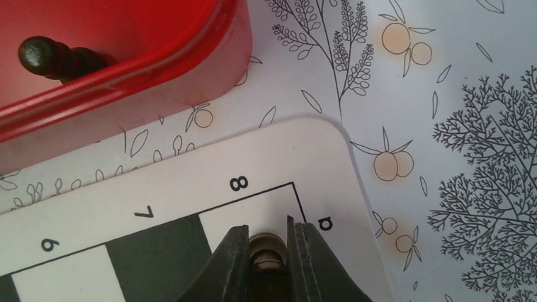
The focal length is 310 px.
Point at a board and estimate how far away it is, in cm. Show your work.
Position in the image: (83, 247)
Edge pixels: (16, 210), (369, 209)
Span in the image = sqrt((369 - 16)^2 + (210 - 209)^2) = 353 px
Actual span ≈ 13.1 cm
Distance from the camera = focal length * actual span / span in the image = 310 * 13.1 / 353 = 11.5 cm
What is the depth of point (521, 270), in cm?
11.4
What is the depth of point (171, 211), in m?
0.112
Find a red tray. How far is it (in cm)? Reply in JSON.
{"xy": [156, 14], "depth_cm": 10.8}
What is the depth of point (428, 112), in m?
0.113
